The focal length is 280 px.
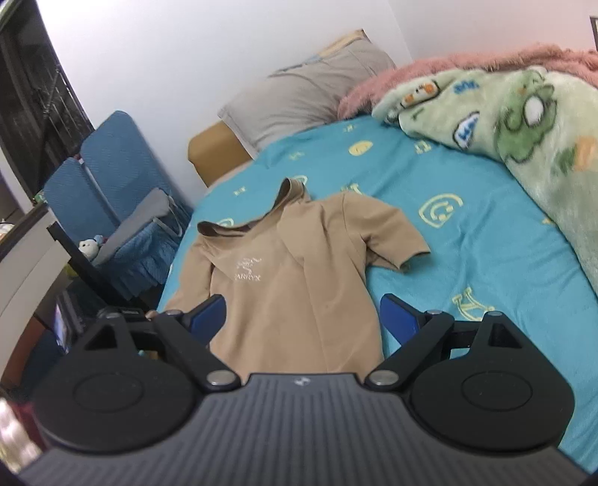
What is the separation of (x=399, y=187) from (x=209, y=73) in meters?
0.988

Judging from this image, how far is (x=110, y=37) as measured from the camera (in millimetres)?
813

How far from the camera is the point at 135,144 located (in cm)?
109.3

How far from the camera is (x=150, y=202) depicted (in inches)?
43.44

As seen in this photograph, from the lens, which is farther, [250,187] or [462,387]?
[250,187]

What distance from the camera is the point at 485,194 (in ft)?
1.179

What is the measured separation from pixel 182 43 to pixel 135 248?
0.888m

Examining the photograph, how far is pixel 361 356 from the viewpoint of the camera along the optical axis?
0.241m

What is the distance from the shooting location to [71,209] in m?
1.128

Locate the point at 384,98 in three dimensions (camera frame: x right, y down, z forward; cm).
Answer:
(20.5, -33.9, 62.8)

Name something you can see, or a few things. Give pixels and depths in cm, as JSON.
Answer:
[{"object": "grey pillow", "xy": [299, 94], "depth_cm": 90.8}, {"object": "green cartoon blanket", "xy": [523, 150], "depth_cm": 30.2}, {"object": "tan T-shirt", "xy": [295, 277], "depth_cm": 36.4}, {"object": "blue chair", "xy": [112, 180], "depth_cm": 113.1}]

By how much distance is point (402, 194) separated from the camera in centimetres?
45.6

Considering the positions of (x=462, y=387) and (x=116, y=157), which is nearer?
(x=462, y=387)

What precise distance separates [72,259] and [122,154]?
67.9 cm

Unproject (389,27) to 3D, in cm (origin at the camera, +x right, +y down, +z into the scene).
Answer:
(38.7, -92.7, 96.0)

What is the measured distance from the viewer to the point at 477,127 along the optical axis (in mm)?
397

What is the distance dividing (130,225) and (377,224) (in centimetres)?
107.6

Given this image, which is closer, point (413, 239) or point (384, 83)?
point (413, 239)
